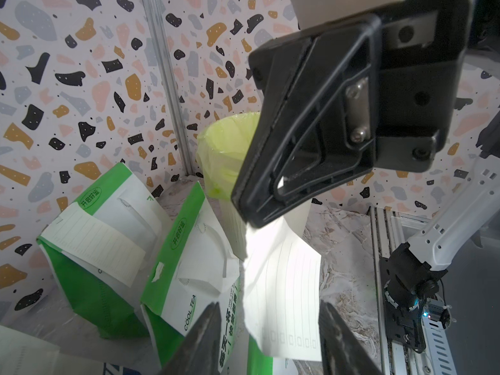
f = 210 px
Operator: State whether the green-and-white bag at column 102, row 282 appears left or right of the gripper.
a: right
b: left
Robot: b: left
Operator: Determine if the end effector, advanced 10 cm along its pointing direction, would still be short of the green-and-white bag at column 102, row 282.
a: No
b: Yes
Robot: b: Yes
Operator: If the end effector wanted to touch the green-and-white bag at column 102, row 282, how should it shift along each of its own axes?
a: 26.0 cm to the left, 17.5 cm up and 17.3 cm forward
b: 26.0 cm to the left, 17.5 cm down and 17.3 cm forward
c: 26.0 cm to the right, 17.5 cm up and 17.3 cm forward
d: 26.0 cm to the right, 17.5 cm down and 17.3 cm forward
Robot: b: 26.0 cm to the left, 17.5 cm down and 17.3 cm forward
